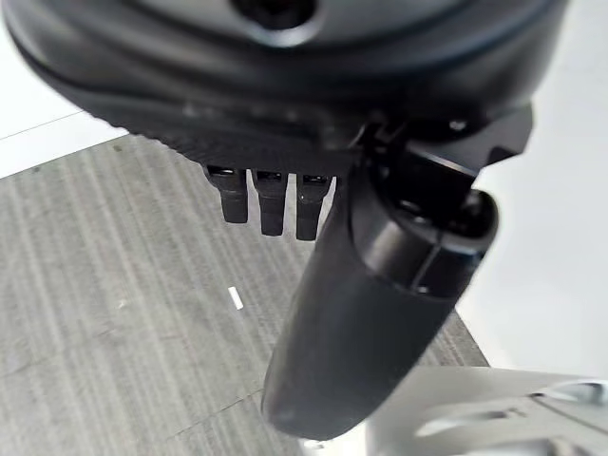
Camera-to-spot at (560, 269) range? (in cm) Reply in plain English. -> Depth: 39.0 cm.
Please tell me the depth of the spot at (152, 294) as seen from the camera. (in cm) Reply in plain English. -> Estimated at 58.0 cm.
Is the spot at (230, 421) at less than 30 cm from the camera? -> no
